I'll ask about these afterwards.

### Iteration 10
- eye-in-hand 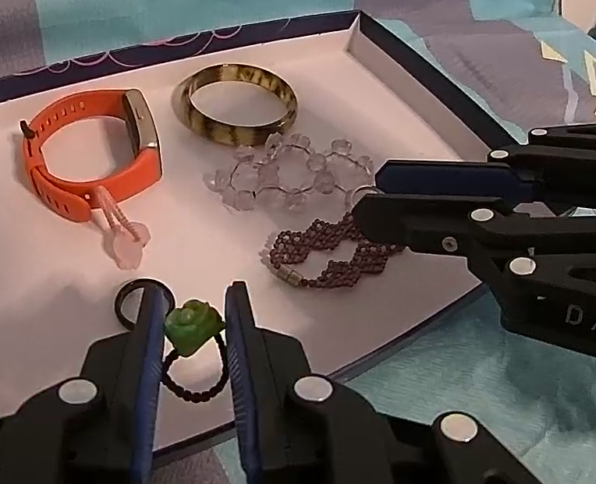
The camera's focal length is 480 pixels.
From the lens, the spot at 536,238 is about 12.1 centimeters away.
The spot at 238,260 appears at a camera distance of 19.1 centimeters.

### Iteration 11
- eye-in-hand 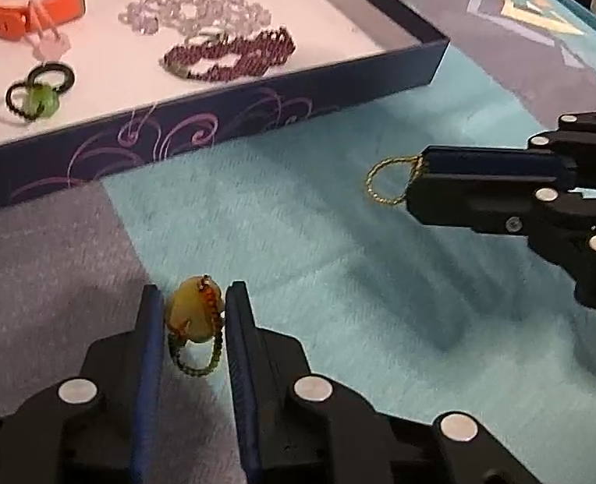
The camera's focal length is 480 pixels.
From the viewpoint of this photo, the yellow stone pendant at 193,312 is 12.1 centimeters away.
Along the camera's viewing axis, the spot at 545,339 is 18.0 centimeters out.
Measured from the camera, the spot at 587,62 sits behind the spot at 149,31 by 14.8 centimeters.

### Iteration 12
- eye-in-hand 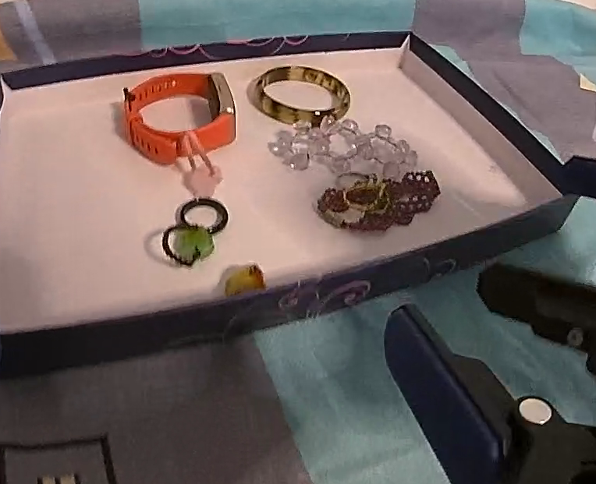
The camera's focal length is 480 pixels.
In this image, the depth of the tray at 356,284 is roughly 18.5 centimeters.
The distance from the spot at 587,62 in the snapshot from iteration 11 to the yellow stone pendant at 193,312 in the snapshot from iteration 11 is 43.2 centimeters.

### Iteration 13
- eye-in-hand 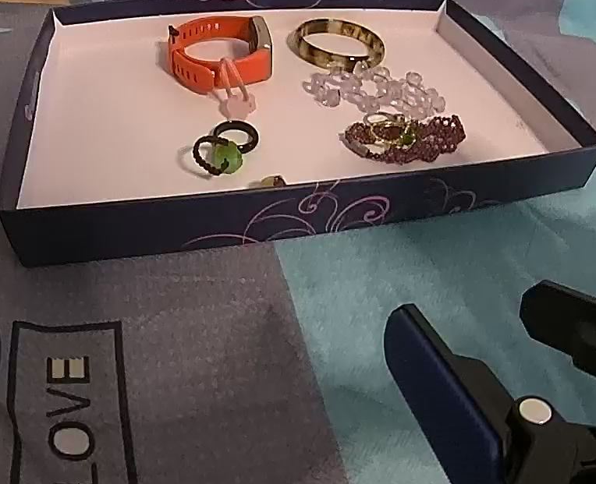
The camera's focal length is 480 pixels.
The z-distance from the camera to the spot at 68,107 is 22.5 centimeters.
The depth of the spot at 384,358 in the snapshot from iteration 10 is 16.9 centimeters.
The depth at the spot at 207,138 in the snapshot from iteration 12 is 24.0 centimeters.
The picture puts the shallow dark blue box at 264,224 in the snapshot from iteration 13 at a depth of 18.2 centimeters.
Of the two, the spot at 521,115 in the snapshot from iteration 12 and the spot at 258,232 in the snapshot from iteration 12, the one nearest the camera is the spot at 258,232 in the snapshot from iteration 12.
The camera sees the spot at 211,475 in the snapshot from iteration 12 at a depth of 14.6 centimeters.
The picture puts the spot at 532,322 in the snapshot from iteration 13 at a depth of 13.1 centimeters.
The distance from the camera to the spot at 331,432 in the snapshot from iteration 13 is 14.7 centimeters.
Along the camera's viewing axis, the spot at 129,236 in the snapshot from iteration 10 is 17.9 centimeters out.
